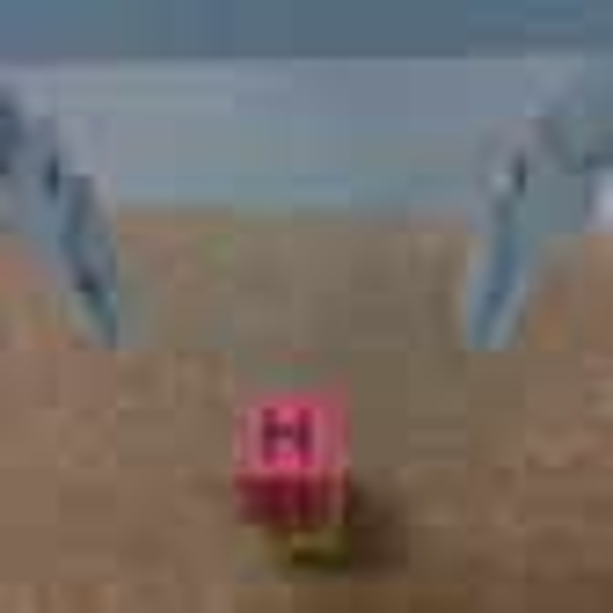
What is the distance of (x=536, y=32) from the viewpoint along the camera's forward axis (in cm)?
42.5

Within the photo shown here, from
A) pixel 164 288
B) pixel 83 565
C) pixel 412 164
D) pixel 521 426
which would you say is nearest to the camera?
pixel 83 565

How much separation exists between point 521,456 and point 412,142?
0.630 feet

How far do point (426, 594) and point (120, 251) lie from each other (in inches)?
9.96

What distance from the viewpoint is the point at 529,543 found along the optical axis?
31.7 cm

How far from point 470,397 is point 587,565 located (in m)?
0.090

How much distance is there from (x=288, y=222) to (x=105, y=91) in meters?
0.128

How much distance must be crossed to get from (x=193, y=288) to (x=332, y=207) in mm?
103

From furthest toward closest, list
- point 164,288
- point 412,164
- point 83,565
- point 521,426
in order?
point 412,164 > point 164,288 > point 521,426 > point 83,565

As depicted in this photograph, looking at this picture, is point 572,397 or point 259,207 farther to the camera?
point 259,207

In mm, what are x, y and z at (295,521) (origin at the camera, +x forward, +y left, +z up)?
(279, 7, -78)

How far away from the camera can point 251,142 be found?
0.451 meters

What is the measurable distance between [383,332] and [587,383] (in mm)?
102

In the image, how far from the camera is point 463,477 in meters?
0.338

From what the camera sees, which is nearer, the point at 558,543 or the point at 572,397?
the point at 558,543

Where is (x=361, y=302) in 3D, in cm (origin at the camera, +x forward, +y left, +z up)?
(41.2, -2.5, 0.3)

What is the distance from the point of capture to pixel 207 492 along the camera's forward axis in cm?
33.2

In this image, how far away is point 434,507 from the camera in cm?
32.8

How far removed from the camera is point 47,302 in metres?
0.412

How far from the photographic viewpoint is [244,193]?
1.534 feet

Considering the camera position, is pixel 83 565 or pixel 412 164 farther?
pixel 412 164

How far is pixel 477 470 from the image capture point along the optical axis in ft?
1.115

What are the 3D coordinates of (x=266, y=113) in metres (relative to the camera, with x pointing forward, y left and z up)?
(0.440, 0.027, 0.112)
